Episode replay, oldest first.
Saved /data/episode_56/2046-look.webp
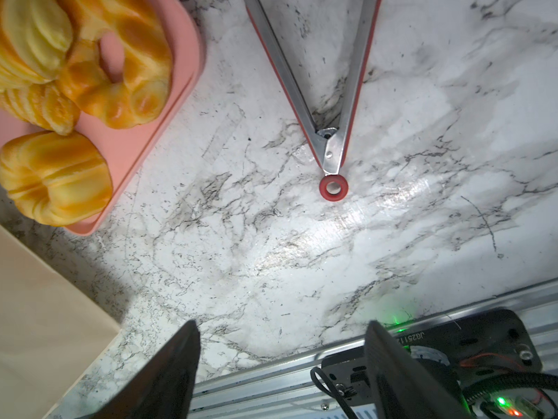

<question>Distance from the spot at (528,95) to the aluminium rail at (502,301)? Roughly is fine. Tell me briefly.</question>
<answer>It's about 16 centimetres.</answer>
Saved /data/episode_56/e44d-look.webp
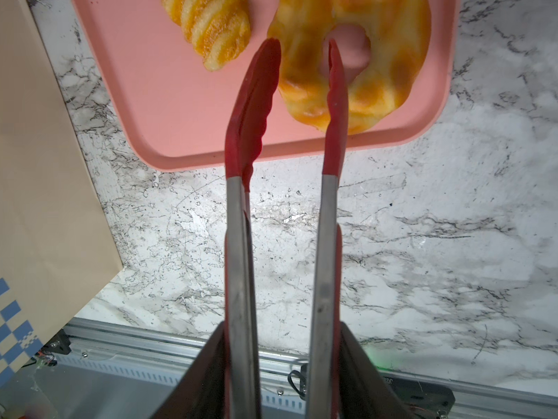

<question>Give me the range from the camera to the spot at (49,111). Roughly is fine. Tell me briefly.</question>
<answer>Roughly 22 centimetres from the viewpoint.</answer>
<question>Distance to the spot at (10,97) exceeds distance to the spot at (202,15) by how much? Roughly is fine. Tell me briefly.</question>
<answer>I'd say 4 centimetres.</answer>
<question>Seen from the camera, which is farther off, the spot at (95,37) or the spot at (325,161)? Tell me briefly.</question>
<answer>The spot at (95,37), I'd say.</answer>
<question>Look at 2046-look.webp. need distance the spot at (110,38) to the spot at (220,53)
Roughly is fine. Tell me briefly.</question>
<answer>I get 10 centimetres.</answer>
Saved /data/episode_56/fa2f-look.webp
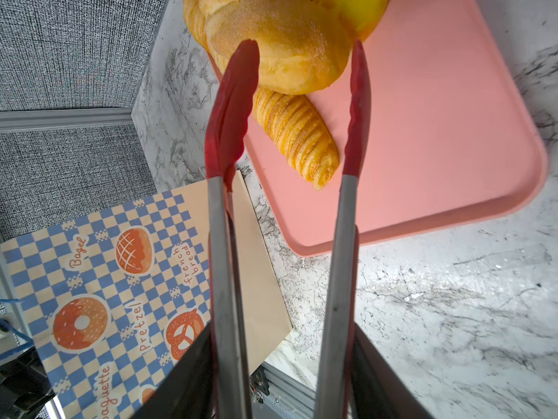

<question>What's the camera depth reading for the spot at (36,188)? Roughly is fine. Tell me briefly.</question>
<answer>I'd say 67 centimetres.</answer>
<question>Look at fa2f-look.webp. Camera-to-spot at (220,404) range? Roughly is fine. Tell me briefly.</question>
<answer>Around 7 centimetres.</answer>
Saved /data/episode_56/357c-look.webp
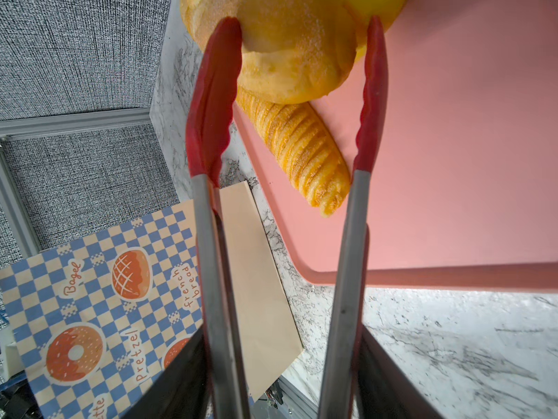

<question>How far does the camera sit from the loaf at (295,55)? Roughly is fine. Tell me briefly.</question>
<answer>It's 12 centimetres away.</answer>
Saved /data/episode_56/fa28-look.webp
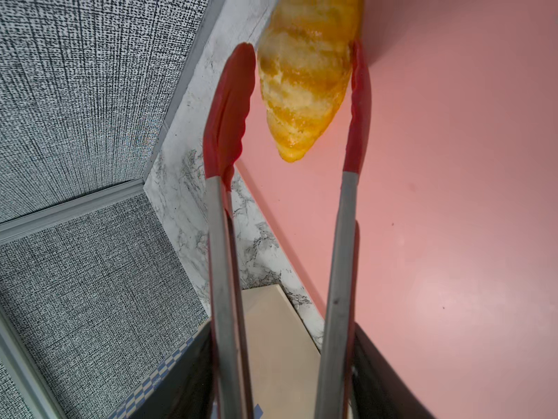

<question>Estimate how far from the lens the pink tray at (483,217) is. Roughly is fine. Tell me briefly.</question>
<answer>It's roughly 14 centimetres from the lens.</answer>
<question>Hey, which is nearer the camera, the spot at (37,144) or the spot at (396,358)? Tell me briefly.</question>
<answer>Should be the spot at (396,358).</answer>
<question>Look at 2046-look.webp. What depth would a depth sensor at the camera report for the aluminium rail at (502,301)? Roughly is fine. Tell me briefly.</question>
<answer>The aluminium rail at (502,301) sits about 21 centimetres away.</answer>
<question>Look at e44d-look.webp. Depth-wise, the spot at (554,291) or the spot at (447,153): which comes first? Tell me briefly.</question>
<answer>Should be the spot at (447,153).</answer>
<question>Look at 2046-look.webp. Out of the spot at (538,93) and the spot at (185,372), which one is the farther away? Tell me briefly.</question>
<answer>The spot at (538,93) lies farther out.</answer>
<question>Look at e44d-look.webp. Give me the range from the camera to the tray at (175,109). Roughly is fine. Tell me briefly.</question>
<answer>The tray at (175,109) sits about 21 centimetres away.</answer>
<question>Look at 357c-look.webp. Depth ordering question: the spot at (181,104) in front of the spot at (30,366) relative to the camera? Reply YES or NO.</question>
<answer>NO.</answer>
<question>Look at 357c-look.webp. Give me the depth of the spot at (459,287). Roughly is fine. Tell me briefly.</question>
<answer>Roughly 15 centimetres from the viewpoint.</answer>
